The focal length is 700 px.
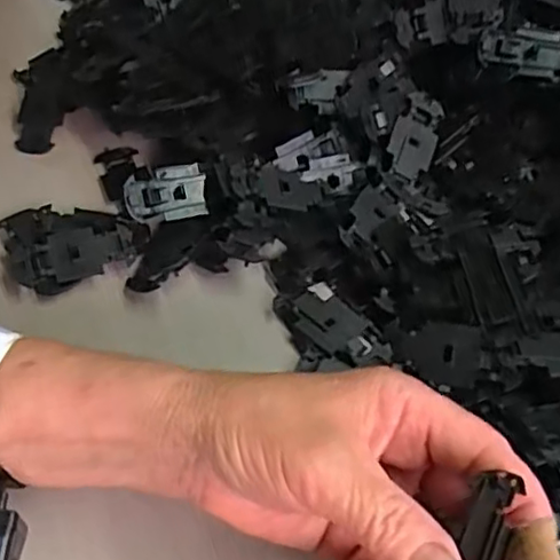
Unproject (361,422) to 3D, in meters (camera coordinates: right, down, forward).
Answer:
(0.028, 0.050, 0.253)

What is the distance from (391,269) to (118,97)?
0.190 m

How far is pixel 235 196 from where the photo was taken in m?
0.385

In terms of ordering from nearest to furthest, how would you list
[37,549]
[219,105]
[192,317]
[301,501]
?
[301,501]
[37,549]
[192,317]
[219,105]

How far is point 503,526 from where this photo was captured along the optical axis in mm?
246

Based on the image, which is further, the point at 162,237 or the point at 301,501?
the point at 162,237

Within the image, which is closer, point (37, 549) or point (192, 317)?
point (37, 549)

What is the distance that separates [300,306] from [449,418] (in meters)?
0.125

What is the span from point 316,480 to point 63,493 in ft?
0.393

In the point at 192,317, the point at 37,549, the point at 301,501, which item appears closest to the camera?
the point at 301,501

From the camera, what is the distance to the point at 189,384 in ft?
0.859

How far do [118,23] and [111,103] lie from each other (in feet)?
0.233

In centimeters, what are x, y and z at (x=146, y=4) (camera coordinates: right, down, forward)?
(-9.1, -18.7, 46.0)

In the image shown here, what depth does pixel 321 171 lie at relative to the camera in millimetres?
424

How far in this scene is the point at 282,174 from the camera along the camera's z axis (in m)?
0.409

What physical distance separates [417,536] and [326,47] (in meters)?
0.321

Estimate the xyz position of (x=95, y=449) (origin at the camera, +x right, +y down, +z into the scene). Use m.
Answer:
(-0.072, 0.066, 0.266)

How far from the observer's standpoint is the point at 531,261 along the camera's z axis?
1.218 feet

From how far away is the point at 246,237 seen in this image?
0.378 m

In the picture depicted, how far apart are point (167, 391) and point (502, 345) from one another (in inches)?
6.38

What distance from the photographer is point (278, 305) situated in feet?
1.210

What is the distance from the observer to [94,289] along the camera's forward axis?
1.204 ft

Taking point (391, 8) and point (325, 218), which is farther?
point (391, 8)
